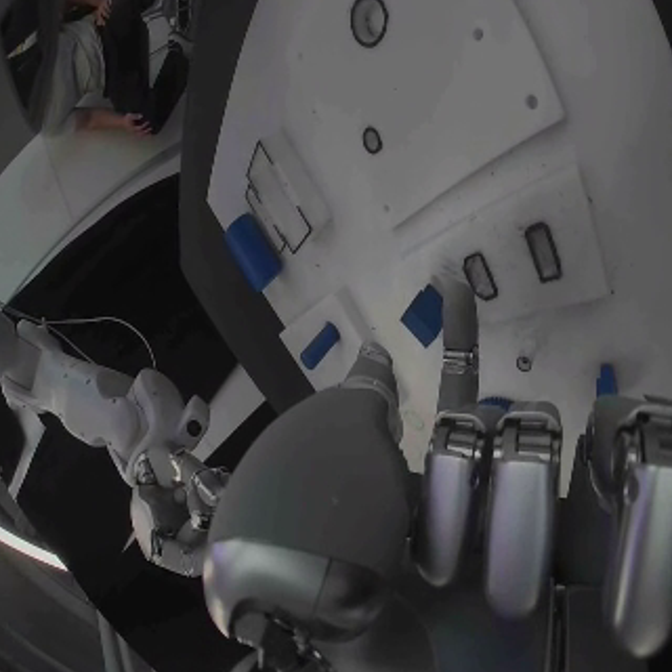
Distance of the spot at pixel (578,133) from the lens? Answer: ~7.4 centimetres
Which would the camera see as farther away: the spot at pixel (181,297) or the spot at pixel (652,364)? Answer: The spot at pixel (181,297)
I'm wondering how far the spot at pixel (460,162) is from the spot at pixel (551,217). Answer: ~4.3 centimetres
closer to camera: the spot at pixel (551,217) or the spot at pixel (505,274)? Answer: The spot at pixel (551,217)
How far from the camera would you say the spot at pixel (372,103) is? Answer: ~12.7 centimetres
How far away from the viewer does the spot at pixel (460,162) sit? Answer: ~11.1 centimetres
